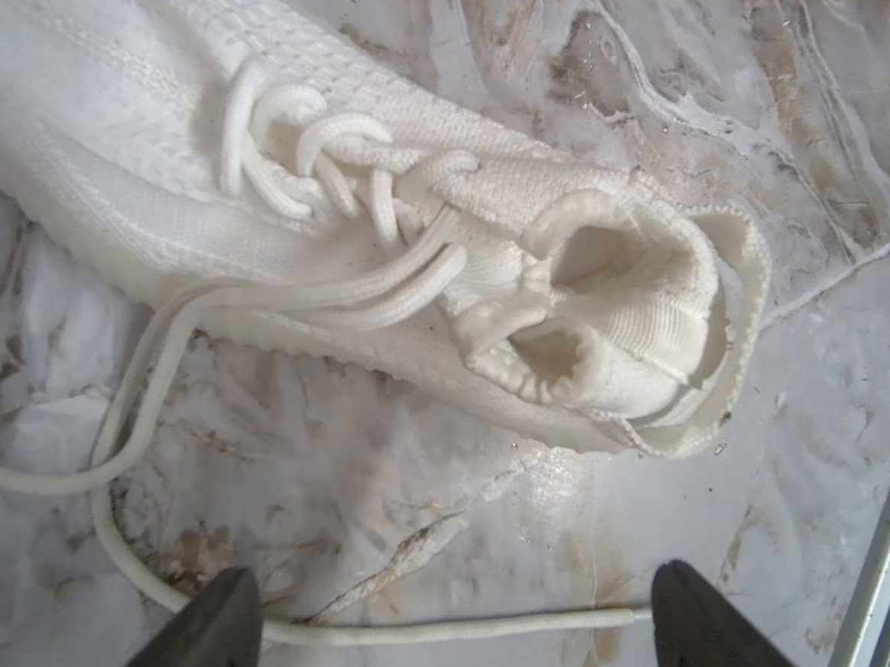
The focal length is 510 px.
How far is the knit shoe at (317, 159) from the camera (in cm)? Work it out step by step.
Physical size ~ 8.4 cm
Opposite edges: (227, 338), (369, 57)
Size in the image = sqrt((369 - 227)**2 + (338 - 57)**2) = 315 px
Depth = focal length * physical size / size in the image = 510 * 8.4 / 315 = 13.6 cm
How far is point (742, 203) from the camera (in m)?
0.195
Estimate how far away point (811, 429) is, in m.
0.201
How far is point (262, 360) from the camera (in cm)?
16.5
